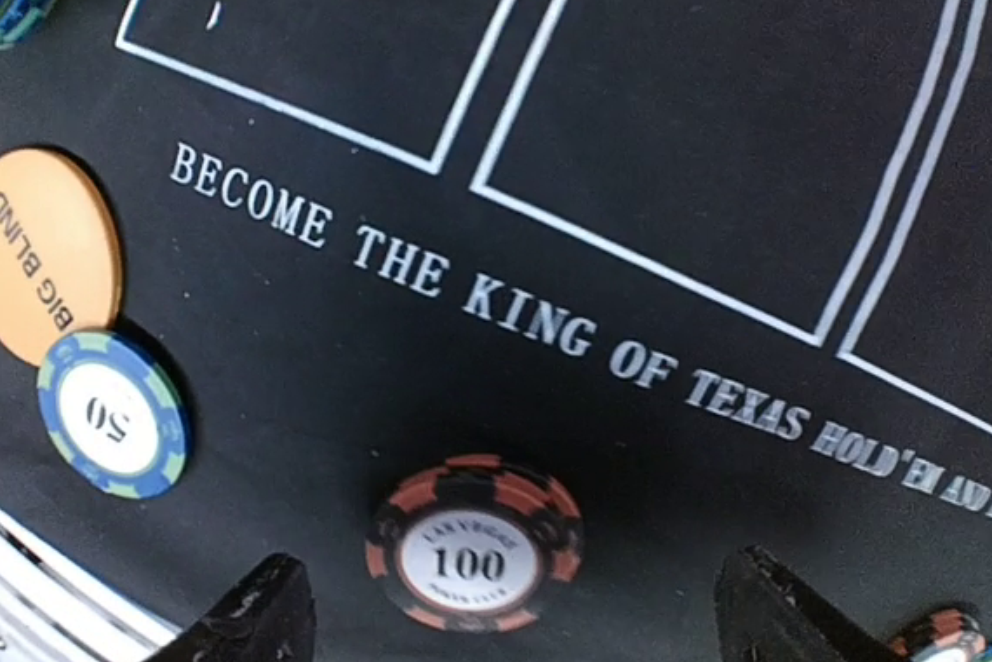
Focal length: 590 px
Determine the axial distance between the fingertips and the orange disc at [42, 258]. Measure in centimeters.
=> 2.9 cm
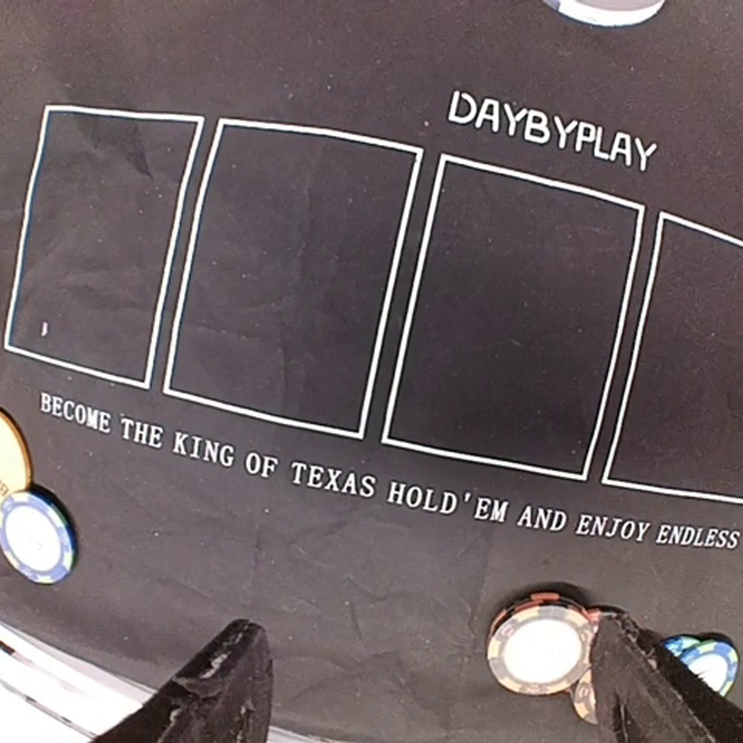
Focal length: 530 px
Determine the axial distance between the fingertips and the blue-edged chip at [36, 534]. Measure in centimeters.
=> 6.0 cm
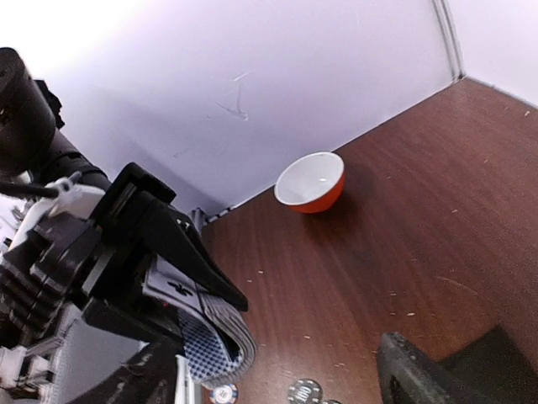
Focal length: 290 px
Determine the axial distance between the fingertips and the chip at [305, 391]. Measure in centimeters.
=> 9.9 cm
